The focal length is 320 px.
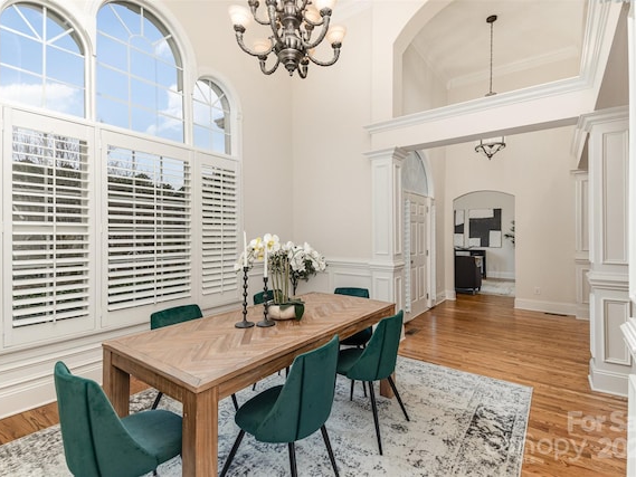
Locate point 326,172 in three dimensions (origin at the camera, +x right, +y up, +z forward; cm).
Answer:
(14, 97, 469)

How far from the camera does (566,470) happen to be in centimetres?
187

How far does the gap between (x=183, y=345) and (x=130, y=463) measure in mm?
596

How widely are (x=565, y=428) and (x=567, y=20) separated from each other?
561 centimetres

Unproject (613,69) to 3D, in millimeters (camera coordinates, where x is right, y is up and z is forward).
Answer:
(2072, 1185, 2183)

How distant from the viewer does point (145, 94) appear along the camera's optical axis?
3384 millimetres

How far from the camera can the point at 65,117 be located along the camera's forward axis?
8.90ft

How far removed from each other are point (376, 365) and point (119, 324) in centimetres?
247

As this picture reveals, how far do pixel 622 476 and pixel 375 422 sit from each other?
1.42m

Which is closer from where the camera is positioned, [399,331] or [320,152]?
[399,331]

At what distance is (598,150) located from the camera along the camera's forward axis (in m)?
2.83

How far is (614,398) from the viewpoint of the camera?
8.84 feet

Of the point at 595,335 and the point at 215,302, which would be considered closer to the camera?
the point at 595,335

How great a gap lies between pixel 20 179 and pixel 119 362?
1.81 meters

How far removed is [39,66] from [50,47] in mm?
205

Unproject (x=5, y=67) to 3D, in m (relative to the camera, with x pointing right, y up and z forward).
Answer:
(-2.41, 1.32, 2.52)

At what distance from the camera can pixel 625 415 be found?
2422 mm

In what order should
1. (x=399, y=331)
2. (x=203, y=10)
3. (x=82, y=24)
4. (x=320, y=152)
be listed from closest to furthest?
(x=399, y=331) → (x=82, y=24) → (x=203, y=10) → (x=320, y=152)

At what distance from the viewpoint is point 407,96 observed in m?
5.02

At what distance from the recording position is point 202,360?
1.59 metres

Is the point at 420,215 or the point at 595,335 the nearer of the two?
the point at 595,335

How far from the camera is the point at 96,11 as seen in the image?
2963 millimetres

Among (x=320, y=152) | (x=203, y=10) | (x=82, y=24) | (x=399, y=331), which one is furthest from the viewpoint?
(x=320, y=152)
